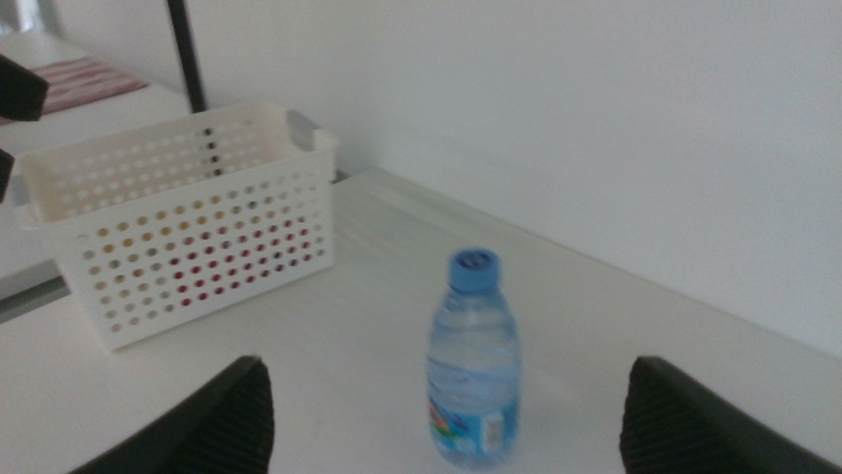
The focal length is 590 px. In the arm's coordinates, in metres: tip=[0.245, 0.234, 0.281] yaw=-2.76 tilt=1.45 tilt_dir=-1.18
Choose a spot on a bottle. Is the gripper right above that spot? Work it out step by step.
Bottle: at (475, 362)
Going straight down, the gripper lands: below the picture
Gap right in the picture: about 0.020 m
Gap up in the picture: about 0.199 m
Picture right, in the arm's axes = (cos(yaw), sin(yaw)) = (cos(-2.76), sin(-2.76)) = (-0.928, -0.372)
Picture up, in the arm's axes = (-sin(yaw), cos(yaw)) = (0.372, -0.928)
Move = gap right * picture right + gap up * picture up = 0.020 * (-0.928, -0.372) + 0.199 * (0.372, -0.928) = (0.055, -0.192) m
New position = tip + move = (0.245, 0.234) + (0.055, -0.192) = (0.300, 0.042) m
Length of the move = sqrt(0.055^2 + (-0.192)^2) = 0.200 m
Lined up (within 0.02 m)? 0.200 >= 0.02, so no
